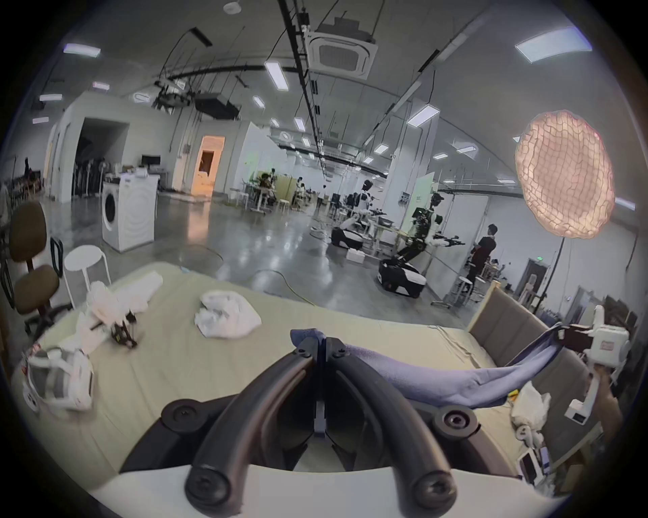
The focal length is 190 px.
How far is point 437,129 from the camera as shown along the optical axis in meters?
4.912

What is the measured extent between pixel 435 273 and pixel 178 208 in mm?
5646

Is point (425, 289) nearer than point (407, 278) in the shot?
No

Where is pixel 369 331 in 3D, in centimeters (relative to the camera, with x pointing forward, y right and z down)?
(80.9, 20.3, 32.3)

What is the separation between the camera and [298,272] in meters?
2.369

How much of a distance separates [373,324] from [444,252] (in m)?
2.726

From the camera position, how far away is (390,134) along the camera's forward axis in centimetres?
558.6

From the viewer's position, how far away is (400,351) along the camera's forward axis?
712mm

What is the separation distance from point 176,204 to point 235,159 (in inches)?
107.47

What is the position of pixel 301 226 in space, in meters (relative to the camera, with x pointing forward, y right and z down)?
(4.950, -0.588, -0.866)

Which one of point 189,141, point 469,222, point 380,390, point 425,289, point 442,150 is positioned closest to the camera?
point 380,390

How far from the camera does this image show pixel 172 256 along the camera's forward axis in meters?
1.730

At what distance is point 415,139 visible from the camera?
4.864 m

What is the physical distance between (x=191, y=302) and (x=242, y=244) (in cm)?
224.8

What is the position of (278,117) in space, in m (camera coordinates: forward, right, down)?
(5.819, -1.714, -5.372)

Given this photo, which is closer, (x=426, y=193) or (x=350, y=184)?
(x=426, y=193)

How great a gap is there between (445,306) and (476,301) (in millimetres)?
1653

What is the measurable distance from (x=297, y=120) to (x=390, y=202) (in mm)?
4413

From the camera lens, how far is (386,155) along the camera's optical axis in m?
6.325

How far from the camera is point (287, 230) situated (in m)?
4.245

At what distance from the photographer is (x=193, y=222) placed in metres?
3.046

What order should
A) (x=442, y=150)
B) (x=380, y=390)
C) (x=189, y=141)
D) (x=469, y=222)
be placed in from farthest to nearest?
(x=442, y=150)
(x=189, y=141)
(x=469, y=222)
(x=380, y=390)

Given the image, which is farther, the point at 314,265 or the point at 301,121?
the point at 301,121
